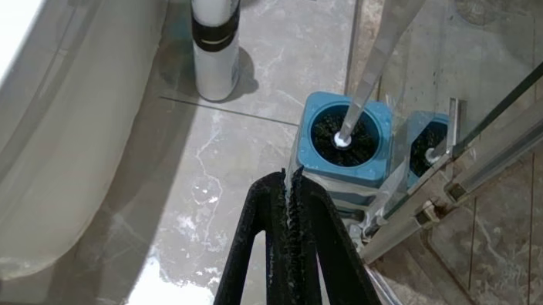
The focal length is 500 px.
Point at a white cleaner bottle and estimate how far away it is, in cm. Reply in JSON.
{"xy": [214, 22], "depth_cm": 58.8}
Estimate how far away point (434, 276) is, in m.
0.67
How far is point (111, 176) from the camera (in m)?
0.72
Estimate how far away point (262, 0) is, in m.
0.82
